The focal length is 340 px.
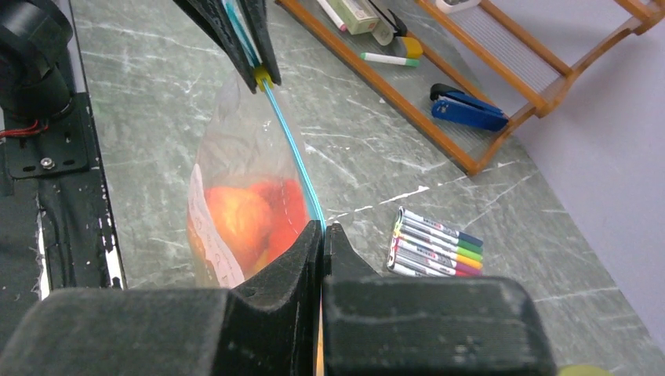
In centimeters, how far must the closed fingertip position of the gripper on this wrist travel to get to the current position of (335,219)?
32.1

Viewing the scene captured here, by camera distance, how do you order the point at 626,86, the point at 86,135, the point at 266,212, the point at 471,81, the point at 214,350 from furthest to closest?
1. the point at 471,81
2. the point at 626,86
3. the point at 86,135
4. the point at 266,212
5. the point at 214,350

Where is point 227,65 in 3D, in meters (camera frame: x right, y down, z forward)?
(-0.175, -0.190, 0.531)

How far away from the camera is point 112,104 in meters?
0.441

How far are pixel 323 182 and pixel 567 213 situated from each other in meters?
0.475

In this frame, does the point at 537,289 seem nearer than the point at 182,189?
No

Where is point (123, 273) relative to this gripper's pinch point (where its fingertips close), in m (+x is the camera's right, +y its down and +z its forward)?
(-0.224, 0.075, 0.211)

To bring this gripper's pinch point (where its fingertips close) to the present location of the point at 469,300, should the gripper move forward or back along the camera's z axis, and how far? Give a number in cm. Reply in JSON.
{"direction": "back", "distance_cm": 11.6}

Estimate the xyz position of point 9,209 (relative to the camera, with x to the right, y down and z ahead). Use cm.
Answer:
(-34.0, 2.4, 34.7)

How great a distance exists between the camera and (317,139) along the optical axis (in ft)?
1.712

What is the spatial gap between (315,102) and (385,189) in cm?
18.3

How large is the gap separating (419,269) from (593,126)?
0.405 meters

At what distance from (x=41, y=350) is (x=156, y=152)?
45.4 cm

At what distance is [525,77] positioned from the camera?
513 millimetres

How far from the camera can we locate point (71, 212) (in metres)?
0.367

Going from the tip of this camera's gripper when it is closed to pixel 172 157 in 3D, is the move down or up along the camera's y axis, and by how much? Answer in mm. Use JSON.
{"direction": "up", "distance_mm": 55}

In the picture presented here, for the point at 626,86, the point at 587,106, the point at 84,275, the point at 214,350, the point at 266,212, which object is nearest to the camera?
the point at 214,350

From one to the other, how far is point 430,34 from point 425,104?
21.7cm

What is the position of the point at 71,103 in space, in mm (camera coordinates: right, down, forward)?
(-323, -101, 407)

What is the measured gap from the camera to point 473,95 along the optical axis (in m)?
0.663

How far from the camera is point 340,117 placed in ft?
1.829

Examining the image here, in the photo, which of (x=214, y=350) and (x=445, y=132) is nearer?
(x=214, y=350)

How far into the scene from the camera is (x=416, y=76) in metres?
0.661

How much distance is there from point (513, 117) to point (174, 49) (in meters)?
0.598

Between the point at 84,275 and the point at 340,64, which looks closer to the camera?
the point at 84,275

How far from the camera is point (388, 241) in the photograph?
1.573ft

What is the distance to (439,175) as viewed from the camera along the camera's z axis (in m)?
0.570
